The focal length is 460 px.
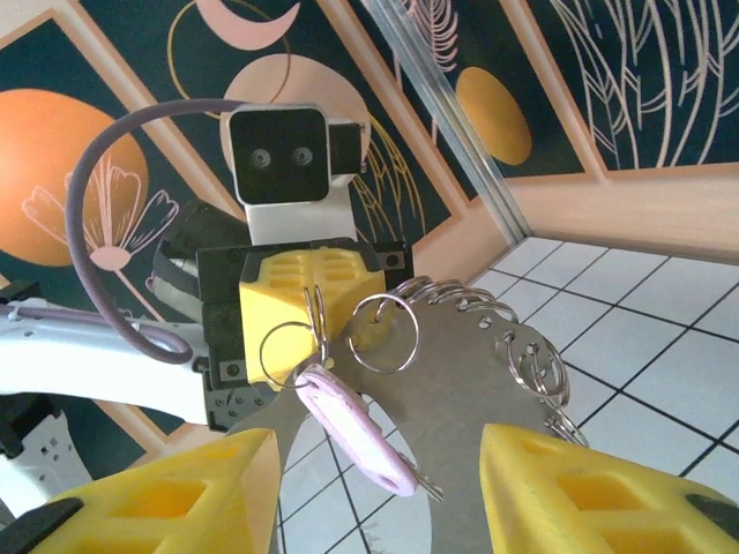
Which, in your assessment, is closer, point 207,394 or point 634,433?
point 207,394

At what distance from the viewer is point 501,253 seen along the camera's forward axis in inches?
35.18

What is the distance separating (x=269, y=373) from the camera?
0.146 m

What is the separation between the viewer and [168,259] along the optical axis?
26.8cm

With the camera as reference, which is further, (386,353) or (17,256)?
(17,256)

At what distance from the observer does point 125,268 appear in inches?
29.16

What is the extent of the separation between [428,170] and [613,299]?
41.0cm

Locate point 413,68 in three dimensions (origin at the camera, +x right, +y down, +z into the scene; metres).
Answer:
(0.078, -0.371, 0.791)

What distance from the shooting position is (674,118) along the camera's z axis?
47.1 centimetres

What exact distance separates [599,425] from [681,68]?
0.350 m

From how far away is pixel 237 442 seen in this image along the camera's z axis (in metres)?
0.082

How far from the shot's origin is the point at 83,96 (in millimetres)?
682

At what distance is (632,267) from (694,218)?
93mm

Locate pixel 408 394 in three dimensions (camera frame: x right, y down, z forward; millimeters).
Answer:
(12, 36, 146)

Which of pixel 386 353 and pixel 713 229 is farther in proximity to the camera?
pixel 713 229

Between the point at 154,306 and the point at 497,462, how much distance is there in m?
0.785

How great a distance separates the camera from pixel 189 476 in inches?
2.81

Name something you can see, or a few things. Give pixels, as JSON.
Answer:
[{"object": "silver plate-and-split-ring keyring", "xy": [461, 368]}, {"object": "pale lilac plastic-headed key", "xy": [352, 434]}]
